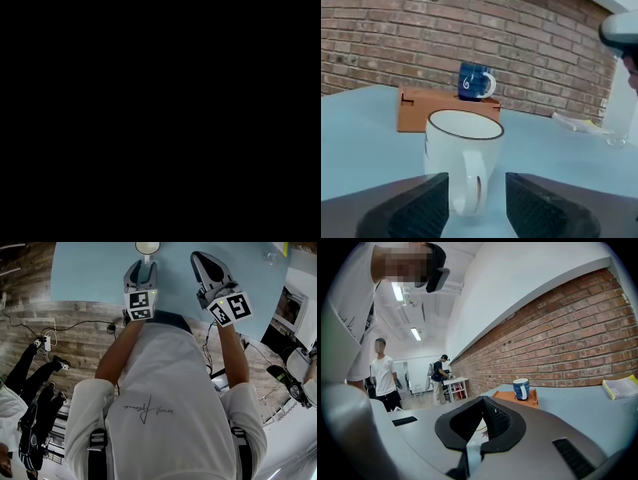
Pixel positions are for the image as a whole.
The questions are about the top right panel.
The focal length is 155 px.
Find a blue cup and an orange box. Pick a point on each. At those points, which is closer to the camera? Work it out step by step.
Blue cup: at (476, 83), depth ≈ 35.4 cm
Orange box: at (444, 103), depth ≈ 31.5 cm
Comparison: 31.5 < 35.4
Answer: orange box
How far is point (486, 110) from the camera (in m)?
0.374
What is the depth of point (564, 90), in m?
0.734
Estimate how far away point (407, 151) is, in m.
0.230
